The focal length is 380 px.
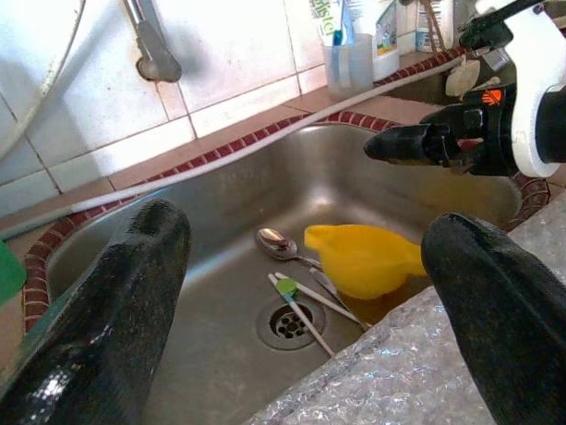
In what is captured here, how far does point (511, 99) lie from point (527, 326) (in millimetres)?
212

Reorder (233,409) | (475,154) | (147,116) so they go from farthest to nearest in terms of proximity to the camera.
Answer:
(147,116) → (233,409) → (475,154)

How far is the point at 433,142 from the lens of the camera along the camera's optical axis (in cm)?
25.6

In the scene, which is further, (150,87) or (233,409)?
(150,87)

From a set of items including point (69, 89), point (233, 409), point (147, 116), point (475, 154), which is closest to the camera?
point (475, 154)

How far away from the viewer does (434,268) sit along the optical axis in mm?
98

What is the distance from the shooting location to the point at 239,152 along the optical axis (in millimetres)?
479

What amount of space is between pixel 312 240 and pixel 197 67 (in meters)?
0.287

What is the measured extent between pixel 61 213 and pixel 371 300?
0.358 m

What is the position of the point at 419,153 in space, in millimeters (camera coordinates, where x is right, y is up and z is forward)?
(97, 41, 263)

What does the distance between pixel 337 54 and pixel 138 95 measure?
10.76 inches

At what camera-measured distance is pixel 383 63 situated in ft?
1.929

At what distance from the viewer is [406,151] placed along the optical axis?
27.1 centimetres

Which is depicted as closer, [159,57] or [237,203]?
[159,57]

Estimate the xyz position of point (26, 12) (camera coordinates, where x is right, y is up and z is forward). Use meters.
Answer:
(-0.268, 0.209, 0.384)

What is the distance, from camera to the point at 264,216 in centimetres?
53.9

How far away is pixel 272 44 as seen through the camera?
55.8 cm

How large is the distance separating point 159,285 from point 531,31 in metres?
0.251

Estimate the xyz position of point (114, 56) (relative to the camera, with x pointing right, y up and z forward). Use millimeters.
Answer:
(-202, 187, 444)

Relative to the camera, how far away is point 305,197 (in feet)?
1.836

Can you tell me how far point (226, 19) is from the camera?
1.658 ft

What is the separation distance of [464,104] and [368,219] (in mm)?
290

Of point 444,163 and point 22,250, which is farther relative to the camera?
point 22,250
